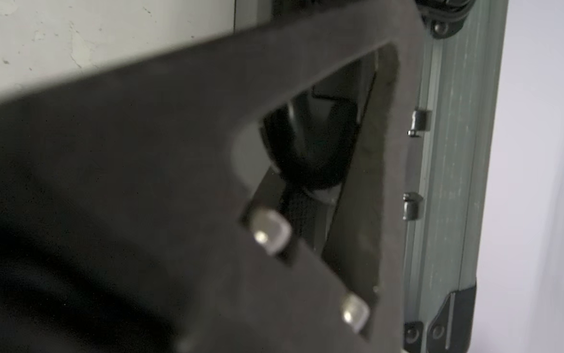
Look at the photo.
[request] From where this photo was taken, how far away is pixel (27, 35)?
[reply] approximately 22.3cm
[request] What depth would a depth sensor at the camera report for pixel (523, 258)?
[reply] approximately 47.6cm
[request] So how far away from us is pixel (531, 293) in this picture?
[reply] approximately 46.7cm
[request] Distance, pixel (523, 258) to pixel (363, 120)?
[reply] approximately 56.2cm
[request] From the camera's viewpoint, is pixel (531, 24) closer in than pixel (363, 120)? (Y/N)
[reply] N
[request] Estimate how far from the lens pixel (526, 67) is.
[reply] approximately 47.9cm
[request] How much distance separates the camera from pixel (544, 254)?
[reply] approximately 45.5cm
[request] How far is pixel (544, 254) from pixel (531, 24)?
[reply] approximately 35.6cm
